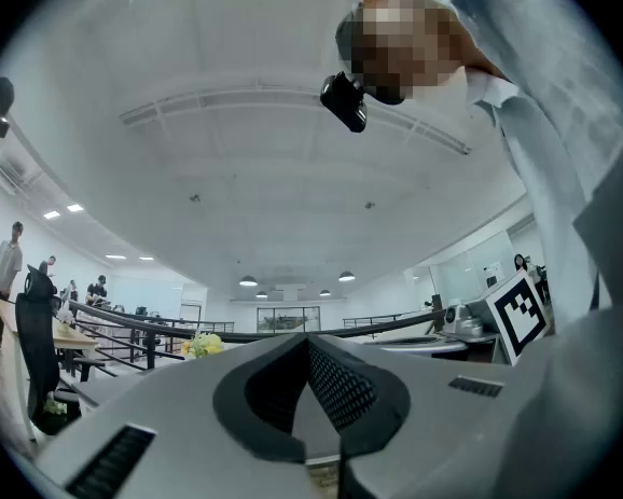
- Which sits in front relative to the camera, the point at [402, 209] or the point at [304, 261]?
- The point at [402, 209].
- camera to the point at [427, 246] distance pls
- 3.32 m.
- Which is closer: the point at [277, 150], the point at [243, 323]?
- The point at [277, 150].
- Does the point at [293, 186] lie beyond 6 m of the camera? Yes or no?
- No.
- What's the z-distance of the point at [286, 231] from the camera?
- 4.45 m.
